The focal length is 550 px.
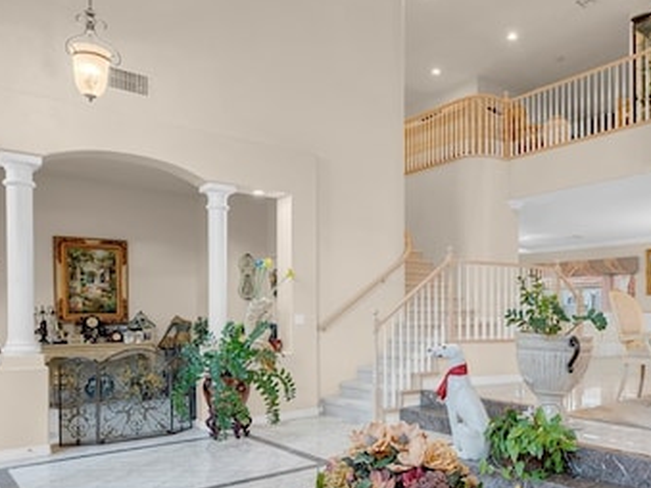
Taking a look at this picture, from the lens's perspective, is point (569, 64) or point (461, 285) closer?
point (461, 285)

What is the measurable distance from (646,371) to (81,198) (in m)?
7.72

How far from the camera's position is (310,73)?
6934 millimetres

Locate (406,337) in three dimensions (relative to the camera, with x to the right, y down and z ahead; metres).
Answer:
(0.89, 1.01, 5.85)

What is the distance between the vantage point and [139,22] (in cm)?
598

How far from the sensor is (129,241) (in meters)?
8.93

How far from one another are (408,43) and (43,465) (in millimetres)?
8600

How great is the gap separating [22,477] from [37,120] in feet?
9.41

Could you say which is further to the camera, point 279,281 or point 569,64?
point 569,64

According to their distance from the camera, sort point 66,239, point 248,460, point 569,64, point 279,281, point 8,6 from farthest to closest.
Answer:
1. point 569,64
2. point 66,239
3. point 279,281
4. point 8,6
5. point 248,460

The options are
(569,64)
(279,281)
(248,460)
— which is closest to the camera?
(248,460)

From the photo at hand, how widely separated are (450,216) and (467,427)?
19.8ft

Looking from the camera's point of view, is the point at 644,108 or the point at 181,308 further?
the point at 181,308

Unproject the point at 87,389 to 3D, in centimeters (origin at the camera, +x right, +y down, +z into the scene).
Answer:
(-226, 145, 589)

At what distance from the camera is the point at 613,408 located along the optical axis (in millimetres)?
4209

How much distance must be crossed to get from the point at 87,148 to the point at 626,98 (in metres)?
6.96

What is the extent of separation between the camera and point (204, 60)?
6251 millimetres

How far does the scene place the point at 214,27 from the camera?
6355 millimetres

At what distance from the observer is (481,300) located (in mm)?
6695

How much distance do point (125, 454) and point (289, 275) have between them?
223cm

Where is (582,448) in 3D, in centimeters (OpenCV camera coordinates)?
(159, 126, 311)

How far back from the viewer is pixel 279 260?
21.4 ft

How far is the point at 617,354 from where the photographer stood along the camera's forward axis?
412 inches
